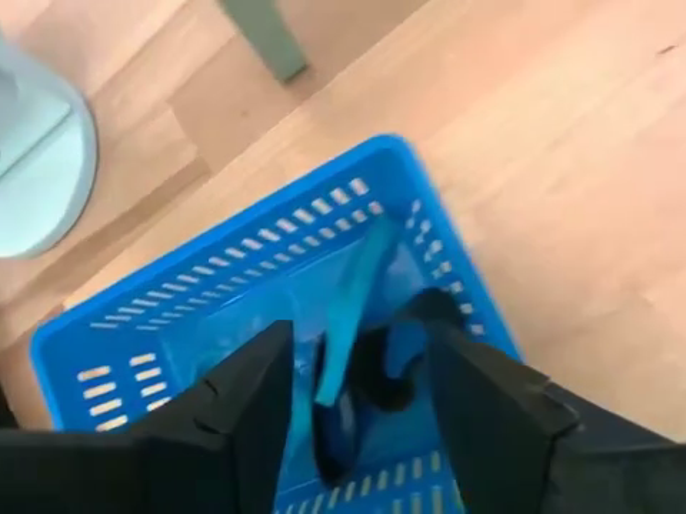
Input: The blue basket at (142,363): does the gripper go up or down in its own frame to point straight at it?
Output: down
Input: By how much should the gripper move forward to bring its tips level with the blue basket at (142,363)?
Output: 79mm
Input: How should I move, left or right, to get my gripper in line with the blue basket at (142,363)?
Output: left
